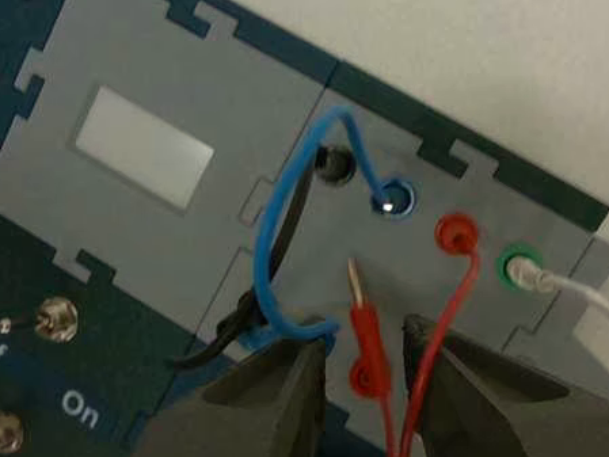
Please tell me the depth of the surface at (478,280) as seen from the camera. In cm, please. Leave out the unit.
18.8
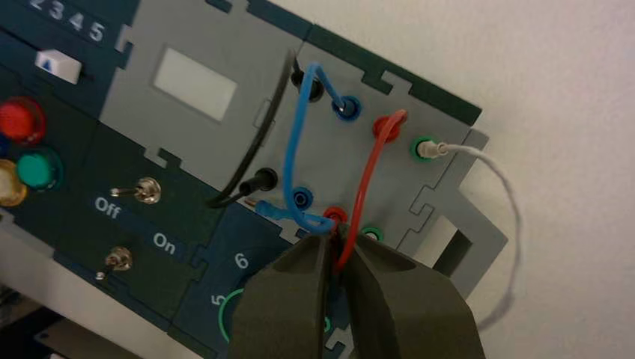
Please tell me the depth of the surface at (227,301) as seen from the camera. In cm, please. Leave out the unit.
18.3
